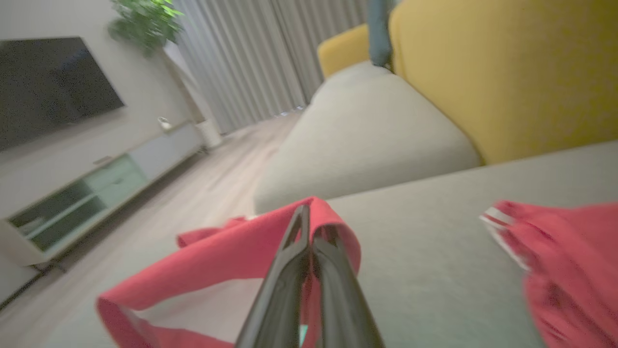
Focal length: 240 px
**Tell me the distance from the camera to the backrest seen at (507, 72).**
372 mm.

**For this photo, is the cushion seen at (434, 251) or the point at (111, 142) closer to the camera?**
The cushion seen at (434, 251).

**Is the camera more than 220 mm away from the point at (565, 68)?**
Yes.

**Which is at less depth: the point at (61, 151) or the point at (525, 158)?**
The point at (525, 158).

**Which one is closer to the lens, the point at (92, 234) or the point at (436, 89), in this image?**
The point at (436, 89).

**Estimate depth: the point at (512, 183).**
287 mm.

**Now find how far the backrest seen at (507, 72) is from the cushion seen at (434, 251).**
348 mm.

**Please determine how far apart the point at (436, 89) and the point at (61, 151) are.**
2770 mm.

